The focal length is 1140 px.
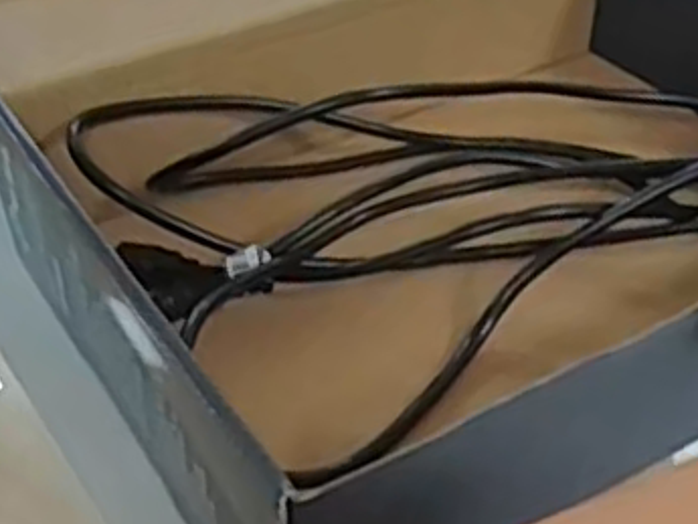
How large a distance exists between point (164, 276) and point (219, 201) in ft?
0.266

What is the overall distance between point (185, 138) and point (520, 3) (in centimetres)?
19.7

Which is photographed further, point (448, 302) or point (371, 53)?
point (371, 53)

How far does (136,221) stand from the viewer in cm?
50.7

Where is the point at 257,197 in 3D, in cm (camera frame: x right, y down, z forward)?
(-4.3, -3.1, 53.9)

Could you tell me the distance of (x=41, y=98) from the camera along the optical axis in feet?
1.481

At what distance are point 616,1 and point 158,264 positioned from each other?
0.991 feet

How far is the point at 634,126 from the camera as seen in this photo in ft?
1.909

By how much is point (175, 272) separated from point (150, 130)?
73 mm

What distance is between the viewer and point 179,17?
61.7 cm

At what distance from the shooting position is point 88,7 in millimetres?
636

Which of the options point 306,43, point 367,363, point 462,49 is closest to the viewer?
point 367,363

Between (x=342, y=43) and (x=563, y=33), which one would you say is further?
(x=563, y=33)

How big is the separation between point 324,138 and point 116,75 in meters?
0.121

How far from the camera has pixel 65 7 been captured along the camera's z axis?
63.7 centimetres

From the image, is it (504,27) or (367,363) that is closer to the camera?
(367,363)

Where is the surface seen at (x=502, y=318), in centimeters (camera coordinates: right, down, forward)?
(5.8, 2.1, 44.5)

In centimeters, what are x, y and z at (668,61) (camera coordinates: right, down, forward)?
(17.3, -10.9, 62.3)

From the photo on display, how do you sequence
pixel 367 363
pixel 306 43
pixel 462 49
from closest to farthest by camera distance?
pixel 367 363
pixel 306 43
pixel 462 49

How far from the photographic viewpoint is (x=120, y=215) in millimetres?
502

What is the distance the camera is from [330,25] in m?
0.529

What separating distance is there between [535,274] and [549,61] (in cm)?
20.1

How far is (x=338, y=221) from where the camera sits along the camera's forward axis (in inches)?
17.98
